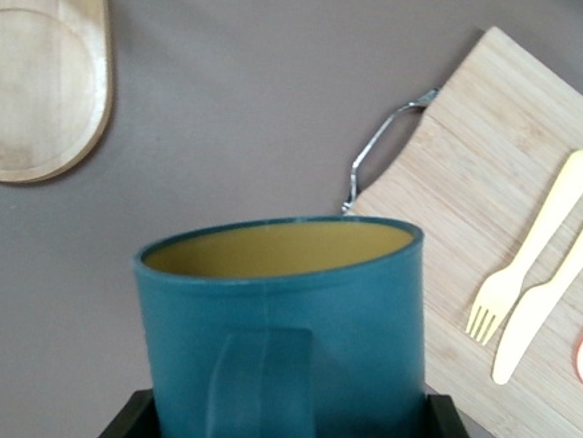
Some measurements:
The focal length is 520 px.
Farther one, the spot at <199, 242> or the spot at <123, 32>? the spot at <123, 32>
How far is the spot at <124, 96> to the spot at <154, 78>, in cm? approx. 2.6 cm
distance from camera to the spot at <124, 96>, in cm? approx. 40.1 cm
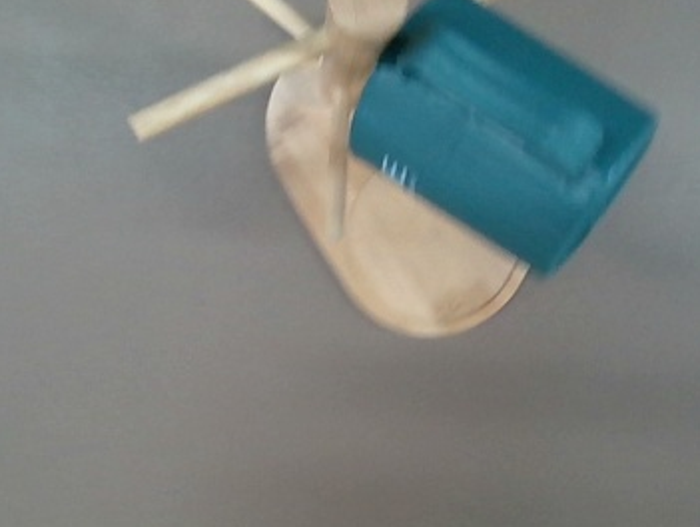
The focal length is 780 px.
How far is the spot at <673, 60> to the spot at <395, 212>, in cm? approx. 21.6 cm
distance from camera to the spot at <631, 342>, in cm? approx. 55.7 cm
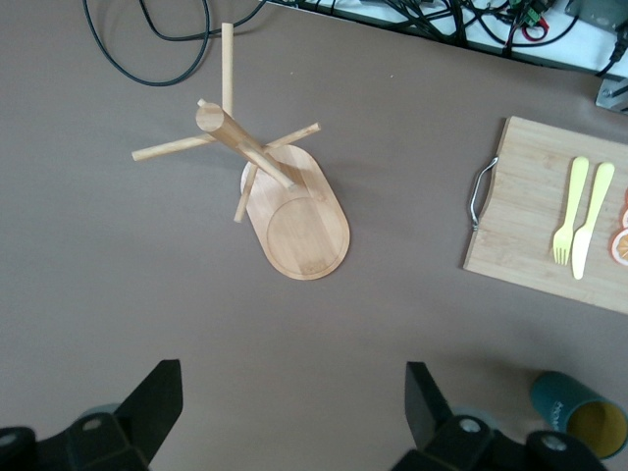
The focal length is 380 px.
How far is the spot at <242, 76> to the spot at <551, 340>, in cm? approx. 63.7 cm
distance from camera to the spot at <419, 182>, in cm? approx. 58.9 cm
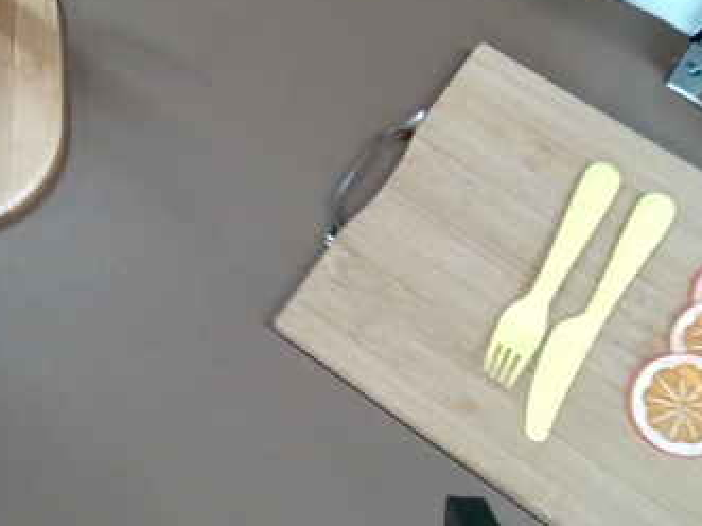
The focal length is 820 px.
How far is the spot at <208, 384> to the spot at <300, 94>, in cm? approx. 20.7 cm
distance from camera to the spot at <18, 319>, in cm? approx. 50.3 cm
